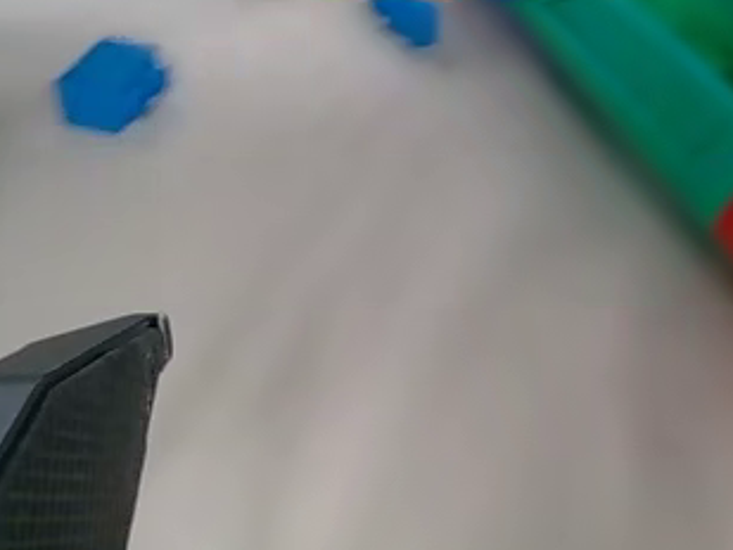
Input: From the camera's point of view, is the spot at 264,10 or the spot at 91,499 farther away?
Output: spot at 264,10
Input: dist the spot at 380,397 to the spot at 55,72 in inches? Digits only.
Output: 6.8
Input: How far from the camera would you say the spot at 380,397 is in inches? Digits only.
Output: 8.5
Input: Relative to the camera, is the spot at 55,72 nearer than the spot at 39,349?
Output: No.
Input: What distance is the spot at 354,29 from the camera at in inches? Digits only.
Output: 13.5
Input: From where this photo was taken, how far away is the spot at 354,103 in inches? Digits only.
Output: 12.1
